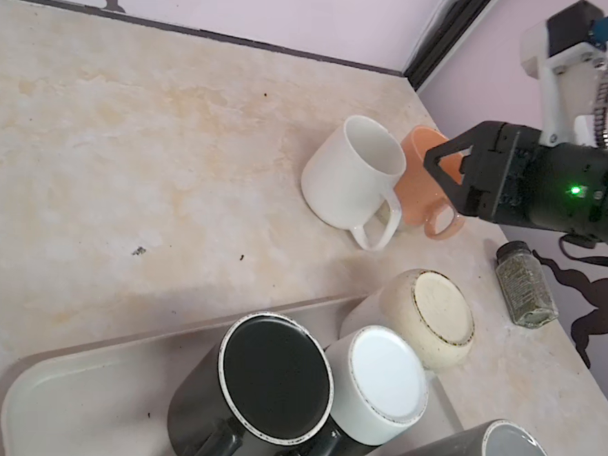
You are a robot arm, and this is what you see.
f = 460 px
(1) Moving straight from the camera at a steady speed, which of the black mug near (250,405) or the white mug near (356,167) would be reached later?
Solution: The white mug
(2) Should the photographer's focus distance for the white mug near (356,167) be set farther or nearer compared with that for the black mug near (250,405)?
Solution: Farther
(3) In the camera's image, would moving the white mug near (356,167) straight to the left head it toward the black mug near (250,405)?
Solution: Yes
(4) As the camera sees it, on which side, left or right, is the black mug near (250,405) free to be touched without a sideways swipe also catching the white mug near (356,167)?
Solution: Left
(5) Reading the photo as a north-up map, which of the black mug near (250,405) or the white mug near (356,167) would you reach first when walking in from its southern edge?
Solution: The black mug
